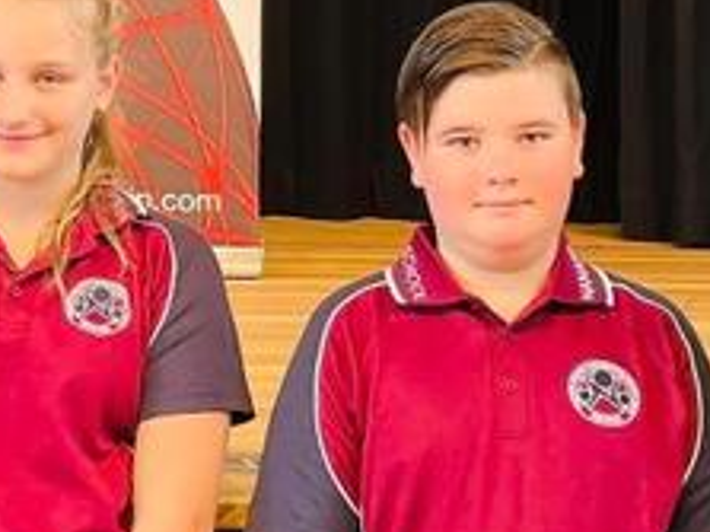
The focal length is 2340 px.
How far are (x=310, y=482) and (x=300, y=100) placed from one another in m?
2.81

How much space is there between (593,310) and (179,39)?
1.57 metres

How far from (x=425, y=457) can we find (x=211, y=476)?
18 cm

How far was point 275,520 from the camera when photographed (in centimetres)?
190

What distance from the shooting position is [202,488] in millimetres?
1910

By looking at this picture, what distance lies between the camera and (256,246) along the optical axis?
3477mm

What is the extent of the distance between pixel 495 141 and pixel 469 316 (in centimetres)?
15

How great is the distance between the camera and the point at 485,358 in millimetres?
1894

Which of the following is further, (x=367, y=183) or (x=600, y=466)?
(x=367, y=183)

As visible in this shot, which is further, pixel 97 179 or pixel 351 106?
pixel 351 106

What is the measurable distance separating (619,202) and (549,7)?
42cm

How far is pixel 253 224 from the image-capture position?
3454mm

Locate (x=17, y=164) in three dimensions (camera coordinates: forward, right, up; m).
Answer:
(1.91, -0.28, 0.08)

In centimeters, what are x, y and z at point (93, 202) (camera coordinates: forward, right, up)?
(198, -22, 5)

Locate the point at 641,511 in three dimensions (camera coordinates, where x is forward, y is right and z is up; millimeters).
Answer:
(1898, 227, -196)

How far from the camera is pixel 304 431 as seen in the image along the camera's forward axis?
1897 mm

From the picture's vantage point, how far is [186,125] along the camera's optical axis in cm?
340

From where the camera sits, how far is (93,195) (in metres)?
1.98

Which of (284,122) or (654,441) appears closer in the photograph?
(654,441)

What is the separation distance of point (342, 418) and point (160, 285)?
0.20m

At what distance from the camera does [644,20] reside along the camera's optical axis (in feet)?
14.5
